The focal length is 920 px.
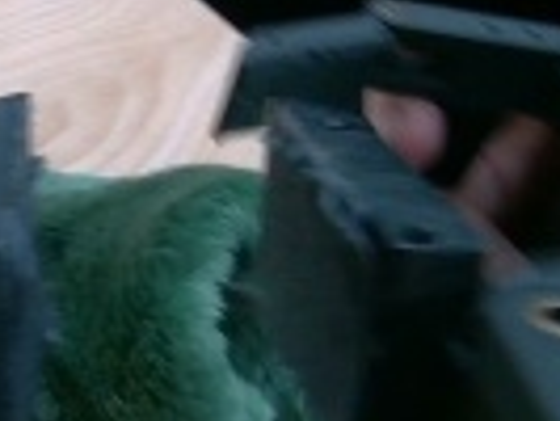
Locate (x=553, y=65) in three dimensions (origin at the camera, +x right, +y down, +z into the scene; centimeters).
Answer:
(6.1, -3.4, 22.9)

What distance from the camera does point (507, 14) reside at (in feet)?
0.790

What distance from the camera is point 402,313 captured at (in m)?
0.078

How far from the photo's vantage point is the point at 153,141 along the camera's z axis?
0.416m

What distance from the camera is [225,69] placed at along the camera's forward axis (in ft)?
1.704

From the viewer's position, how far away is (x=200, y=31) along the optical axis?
1.760 feet

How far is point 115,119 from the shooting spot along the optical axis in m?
0.407

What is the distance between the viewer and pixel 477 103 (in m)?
0.230

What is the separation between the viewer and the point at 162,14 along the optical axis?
1.706 ft

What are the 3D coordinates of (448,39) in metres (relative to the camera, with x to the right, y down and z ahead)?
(0.036, -0.039, 0.218)

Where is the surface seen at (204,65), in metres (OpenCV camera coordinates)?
(-0.043, -0.080, 0.507)

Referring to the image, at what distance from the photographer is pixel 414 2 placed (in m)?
0.233
